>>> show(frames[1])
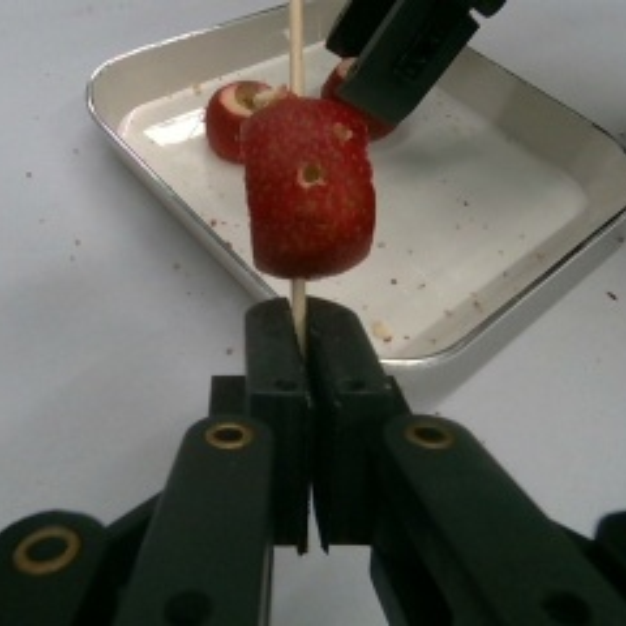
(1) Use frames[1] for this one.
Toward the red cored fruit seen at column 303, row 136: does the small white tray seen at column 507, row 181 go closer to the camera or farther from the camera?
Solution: closer
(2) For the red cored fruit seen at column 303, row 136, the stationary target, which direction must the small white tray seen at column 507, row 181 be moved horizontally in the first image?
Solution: left
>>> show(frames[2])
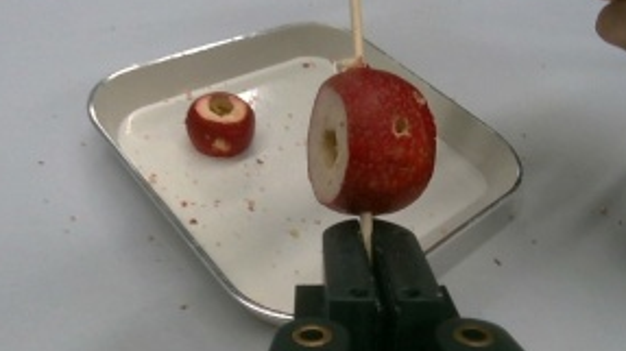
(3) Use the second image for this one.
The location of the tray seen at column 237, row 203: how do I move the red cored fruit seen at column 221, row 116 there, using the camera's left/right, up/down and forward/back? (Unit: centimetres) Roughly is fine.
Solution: 1 centimetre to the right, 4 centimetres down and 1 centimetre back
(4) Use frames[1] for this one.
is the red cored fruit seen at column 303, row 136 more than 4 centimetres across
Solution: no
